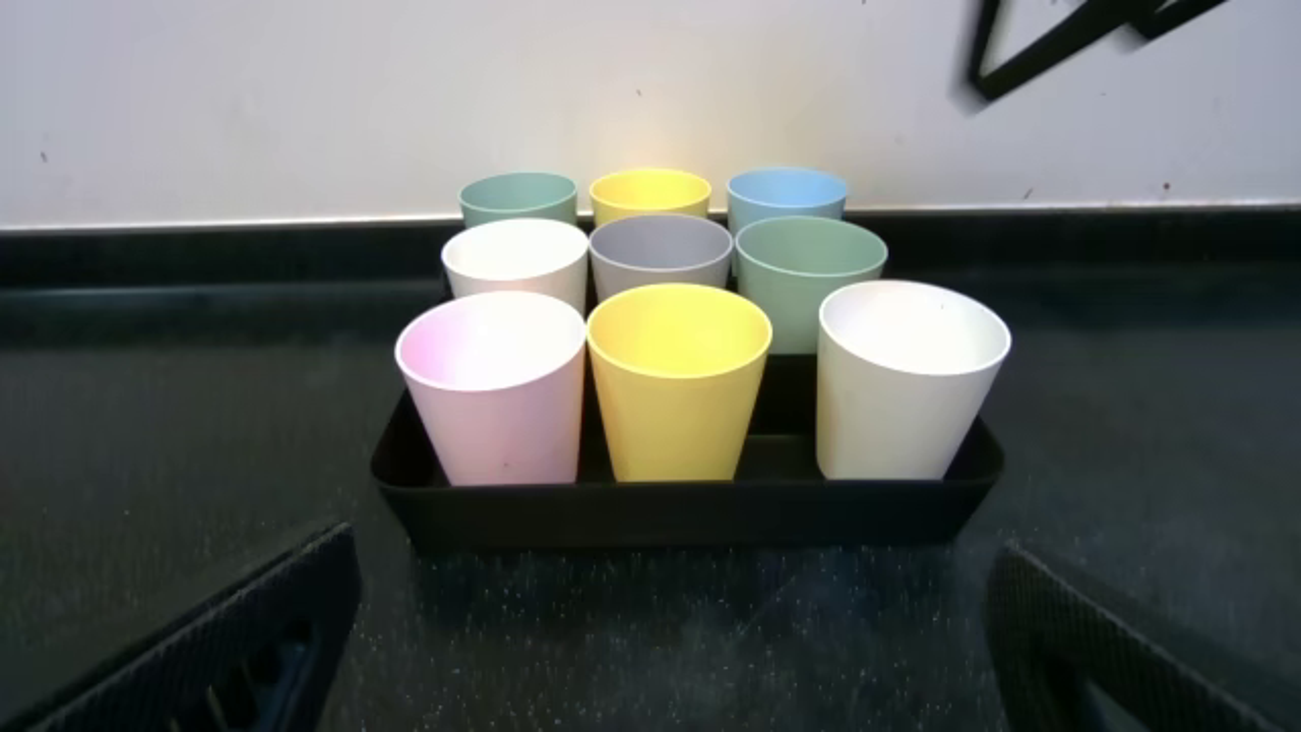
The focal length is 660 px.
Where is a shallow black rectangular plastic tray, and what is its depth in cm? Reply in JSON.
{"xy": [783, 507], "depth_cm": 27.6}
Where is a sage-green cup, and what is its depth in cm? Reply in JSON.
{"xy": [810, 255], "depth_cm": 36.6}
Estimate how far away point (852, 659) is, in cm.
24.7
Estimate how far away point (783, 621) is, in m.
0.262
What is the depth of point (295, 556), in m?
0.082
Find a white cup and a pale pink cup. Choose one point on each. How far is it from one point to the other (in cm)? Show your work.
White cup: at (915, 344), depth ≈ 29.1 cm
Pale pink cup: at (490, 354), depth ≈ 30.1 cm
Difference in the image plane ≈ 19.0 cm
Depth difference = 30.1 - 29.1 = 1.0 cm
Total distance = √(difference in the image plane² + depth difference²) = √(19.0² + 1.0²) = 19.0 cm
